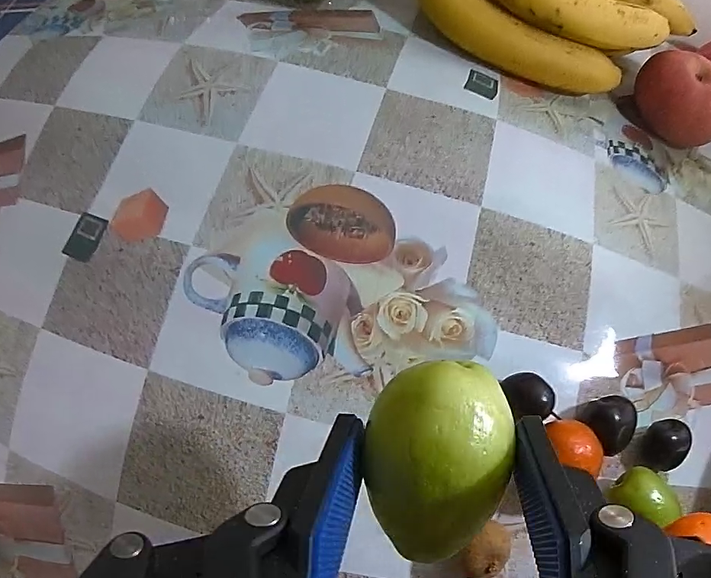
### The table at (x=119, y=192) closer than the spot at (x=428, y=382)?
no

### How far does the spot at (x=431, y=81) lie from the point of view of this shot? I need it in centimetres.
25.6

### Say whether the spot at (x=455, y=72) sits closer to the lens than the green guava at (x=439, y=456) does.
no

### Give an estimate of the distance between the table at (x=119, y=192) and the green guava at (x=439, y=456). I need it in centimetres.
20.6

### Next, the distance between the spot at (x=455, y=72) and the spot at (x=428, y=382). I need it in centimetres.
22.4

### Camera-to-spot at (x=371, y=397) range? I need it in centimetres.
19.6

### Length of the straight line joining the spot at (x=697, y=40) and the spot at (x=667, y=288)? I need it in centimetres.
25.7

### is the camera less than 30 cm away from the spot at (x=667, y=288)
yes

